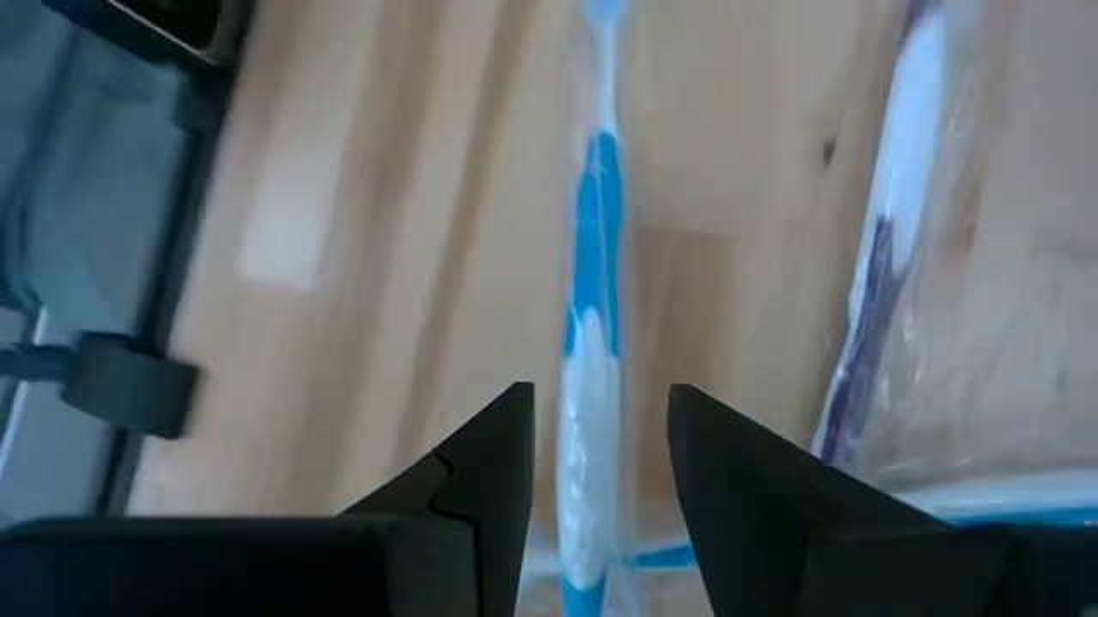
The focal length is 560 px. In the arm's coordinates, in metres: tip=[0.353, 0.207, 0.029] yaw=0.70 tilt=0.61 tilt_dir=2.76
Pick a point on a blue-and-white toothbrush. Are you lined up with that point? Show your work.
Blue-and-white toothbrush: at (592, 367)
Where the gripper would land if it went straight down: (630, 405)
Offset right in the picture ≈ -0.008 m
Offset up in the picture ≈ 0.009 m
Picture right, in the arm's axes = (cos(yaw), sin(yaw)) = (cos(0.70), sin(0.70)) = (0.765, 0.644)
Picture up, in the arm's axes = (-sin(yaw), cos(yaw)) = (-0.644, 0.765)
Move = offset right × picture right + offset up × picture up = -0.008 × (0.765, 0.644) + 0.009 × (-0.644, 0.765) = (-0.012, 0.002) m
New position = tip + move = (0.353, 0.207) + (-0.012, 0.002) = (0.341, 0.209) m
Length of the move = √((-0.012)² + 0.002²) = 0.012 m
Lined up (within 0.02 m)? 0.012 < 0.02, so yes
